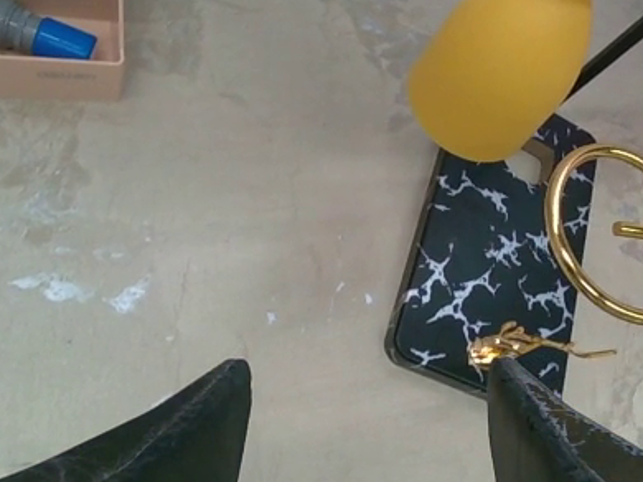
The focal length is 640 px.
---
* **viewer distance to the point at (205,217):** 0.434 m
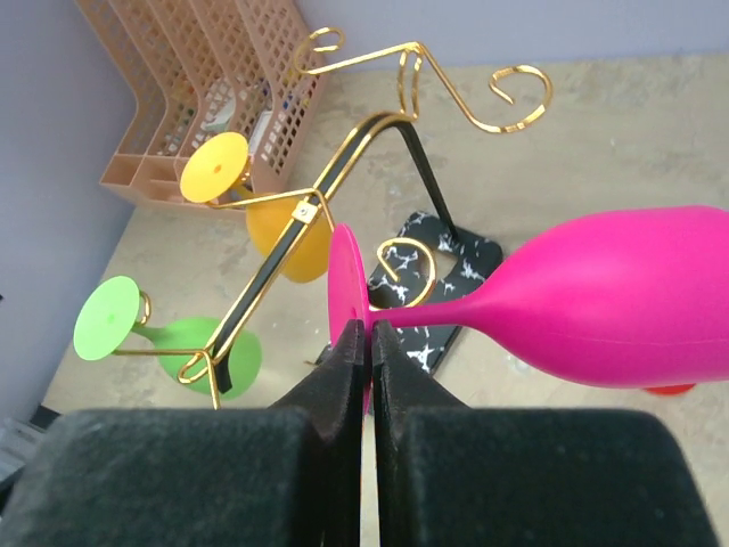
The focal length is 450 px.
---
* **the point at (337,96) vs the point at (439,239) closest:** the point at (439,239)
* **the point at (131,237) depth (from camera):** 0.841 m
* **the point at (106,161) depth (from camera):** 0.853 m
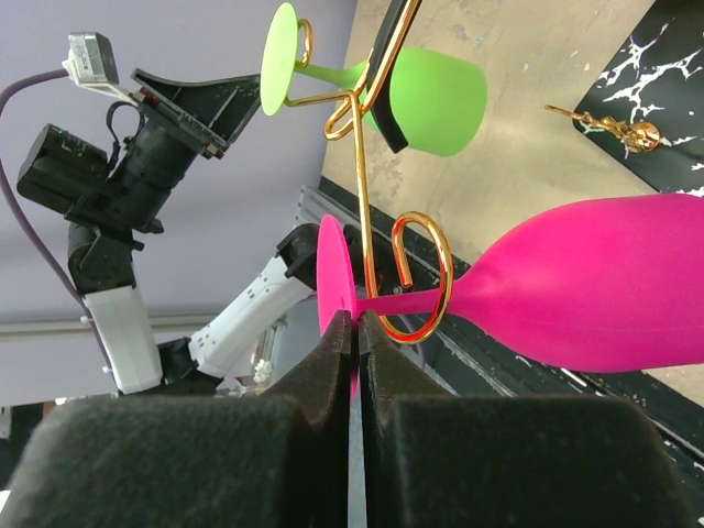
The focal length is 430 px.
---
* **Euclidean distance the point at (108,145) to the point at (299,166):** 0.337 m
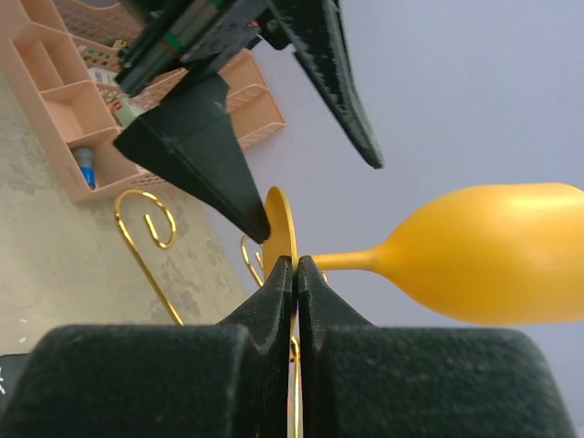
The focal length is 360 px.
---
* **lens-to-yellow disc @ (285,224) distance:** 0.157 m
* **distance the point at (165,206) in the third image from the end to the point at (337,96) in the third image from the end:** 0.367 m
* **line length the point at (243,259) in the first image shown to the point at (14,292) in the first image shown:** 0.132 m
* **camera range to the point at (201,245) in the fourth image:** 0.785 m
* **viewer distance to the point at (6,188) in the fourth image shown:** 0.459 m
